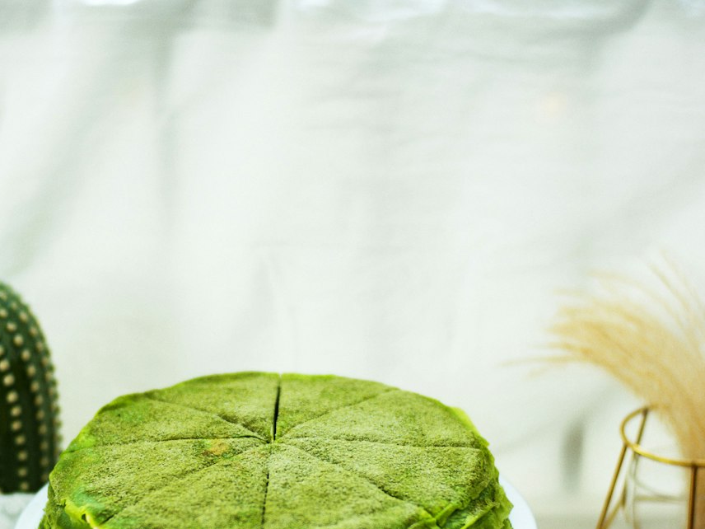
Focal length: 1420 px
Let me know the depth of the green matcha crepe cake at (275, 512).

529 millimeters.

